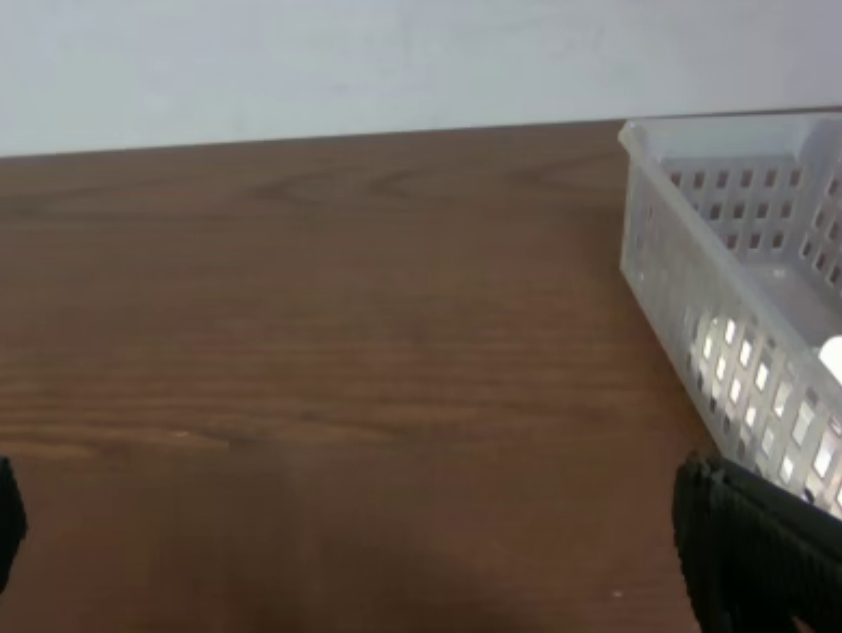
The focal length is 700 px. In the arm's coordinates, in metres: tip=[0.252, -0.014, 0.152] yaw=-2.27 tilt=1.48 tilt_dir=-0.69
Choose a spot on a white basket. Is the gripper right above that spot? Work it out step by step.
White basket: pixel (810, 236)
Where the gripper would land: below the picture
Error right in the picture ~ 0.267 m
Error up in the picture ~ 0.285 m
Picture right, in the arm's axes = (cos(yaw), sin(yaw)) = (cos(-2.27), sin(-2.27)) = (-0.644, -0.765)
Picture up, in the arm's axes = (-sin(yaw), cos(yaw)) = (0.765, -0.644)
Move = error right * picture right + error up * picture up = 0.267 * (-0.644, -0.765) + 0.285 * (0.765, -0.644) = (0.046, -0.388) m
New position = tip + move = (0.252, -0.014) + (0.046, -0.388) = (0.298, -0.402) m
Length of the move = sqrt(0.046**2 + (-0.388)**2) = 0.391 m
Lined up (within 0.02 m)? 0.391 >= 0.02, so no
